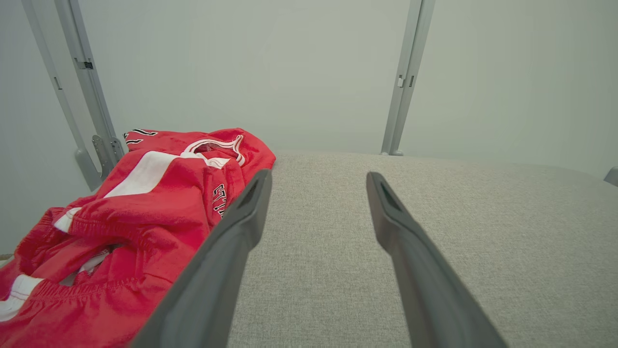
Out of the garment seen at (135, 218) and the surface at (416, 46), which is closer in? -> The garment seen at (135, 218).
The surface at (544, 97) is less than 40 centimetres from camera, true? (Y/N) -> N.
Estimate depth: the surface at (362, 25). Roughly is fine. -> 63 centimetres.
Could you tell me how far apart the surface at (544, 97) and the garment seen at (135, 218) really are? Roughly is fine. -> 108 centimetres.
